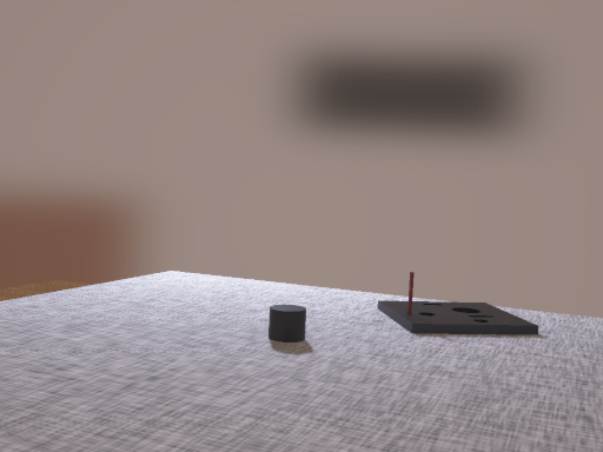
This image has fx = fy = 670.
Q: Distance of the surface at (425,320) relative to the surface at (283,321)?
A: 24.2 centimetres
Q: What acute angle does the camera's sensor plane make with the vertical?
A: 4 degrees
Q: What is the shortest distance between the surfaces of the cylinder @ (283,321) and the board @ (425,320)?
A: 16.7 centimetres
